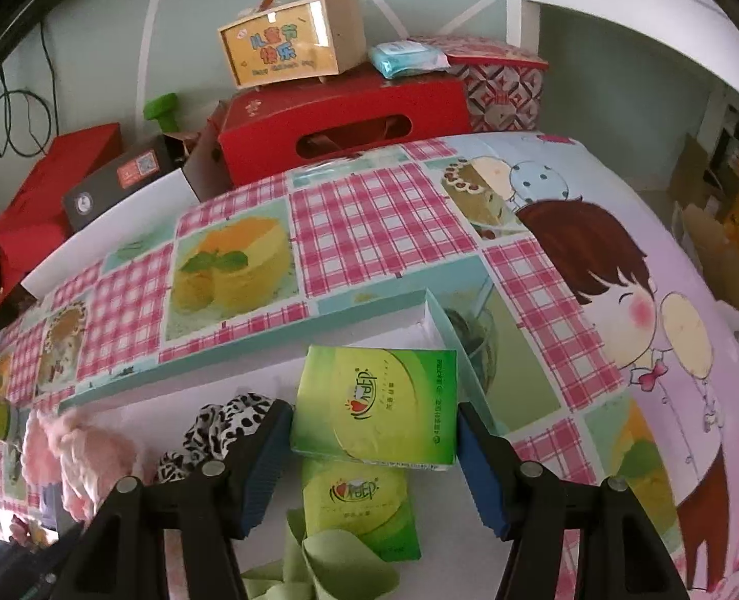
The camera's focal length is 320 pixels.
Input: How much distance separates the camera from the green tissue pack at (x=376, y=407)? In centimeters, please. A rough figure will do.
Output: 11
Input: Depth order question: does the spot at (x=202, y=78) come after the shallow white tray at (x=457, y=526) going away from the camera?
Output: yes
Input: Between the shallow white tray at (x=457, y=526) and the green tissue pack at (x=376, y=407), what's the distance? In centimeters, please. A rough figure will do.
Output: 7
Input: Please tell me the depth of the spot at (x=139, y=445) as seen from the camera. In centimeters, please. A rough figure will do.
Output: 15
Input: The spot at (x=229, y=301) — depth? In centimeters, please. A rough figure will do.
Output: 21
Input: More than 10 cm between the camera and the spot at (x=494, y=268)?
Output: yes
